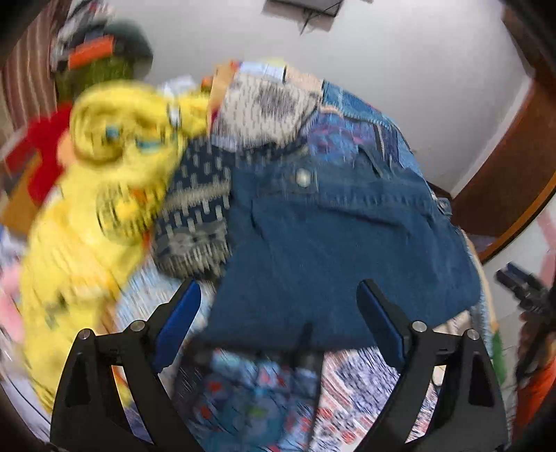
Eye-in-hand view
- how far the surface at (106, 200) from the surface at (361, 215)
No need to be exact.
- approximately 33 cm
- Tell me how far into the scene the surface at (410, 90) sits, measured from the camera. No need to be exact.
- approximately 106 cm
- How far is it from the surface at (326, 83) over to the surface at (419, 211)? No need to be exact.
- approximately 54 cm
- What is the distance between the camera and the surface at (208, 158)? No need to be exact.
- approximately 29 cm
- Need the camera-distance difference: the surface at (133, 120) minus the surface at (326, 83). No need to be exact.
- approximately -33 cm
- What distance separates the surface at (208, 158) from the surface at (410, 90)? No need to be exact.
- approximately 153 cm
